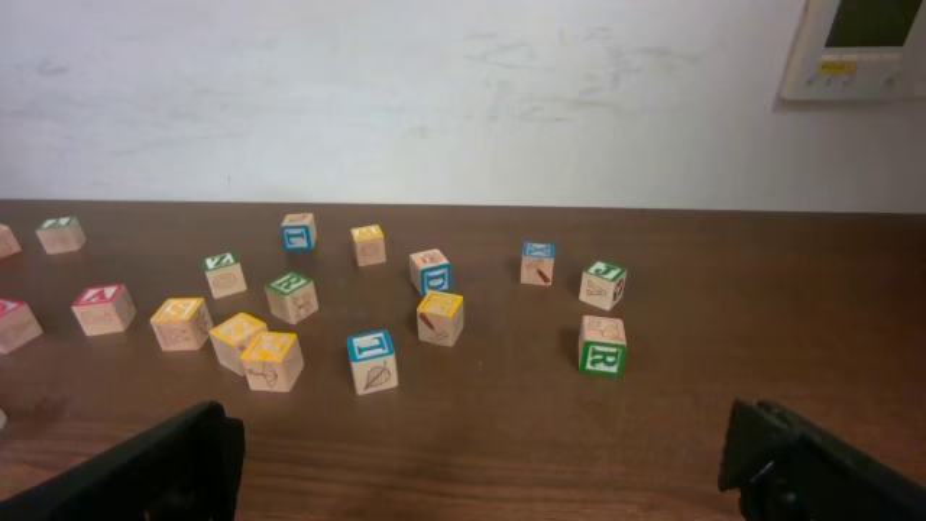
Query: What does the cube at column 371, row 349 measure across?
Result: about 0.028 m
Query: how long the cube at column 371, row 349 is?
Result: about 0.040 m
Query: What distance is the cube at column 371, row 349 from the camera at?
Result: about 0.330 m
